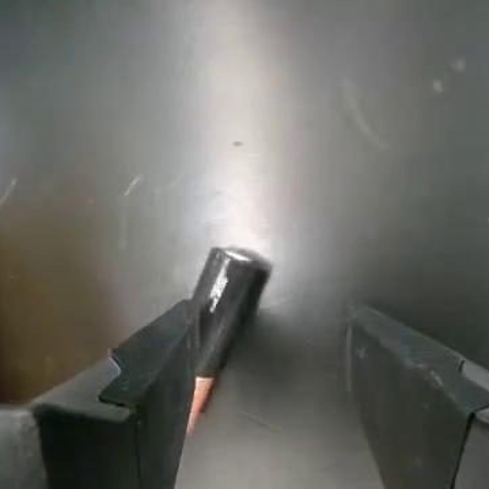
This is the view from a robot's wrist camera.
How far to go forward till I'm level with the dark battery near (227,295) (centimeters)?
1.1 centimeters.
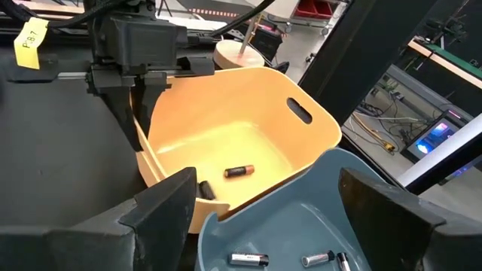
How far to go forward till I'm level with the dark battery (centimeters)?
26.4 centimeters.
